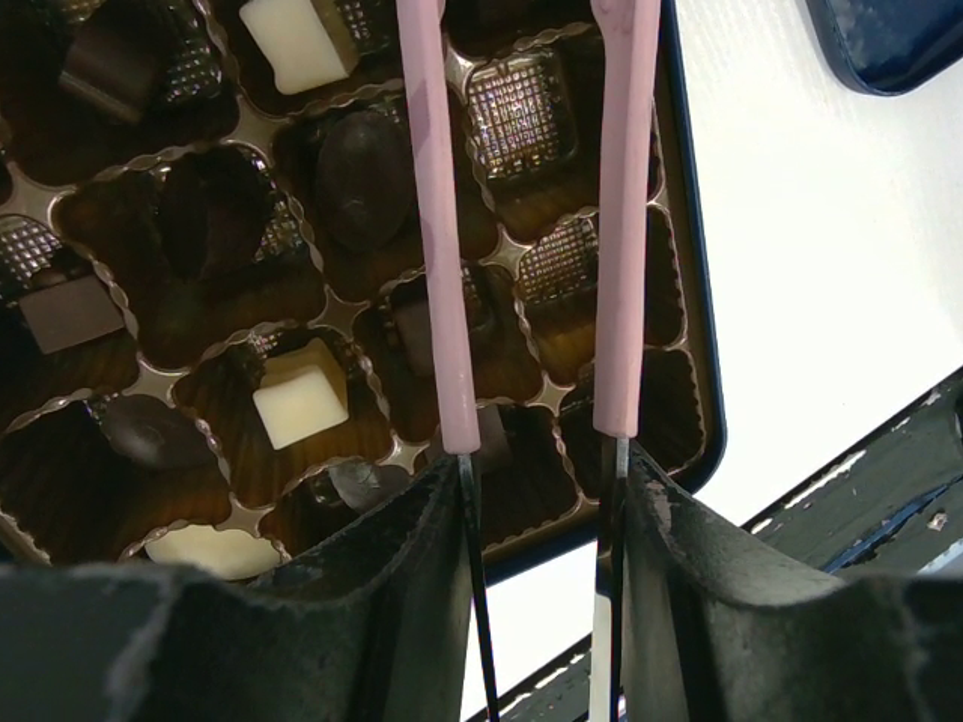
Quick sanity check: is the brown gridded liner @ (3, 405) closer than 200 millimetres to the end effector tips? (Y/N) Y.
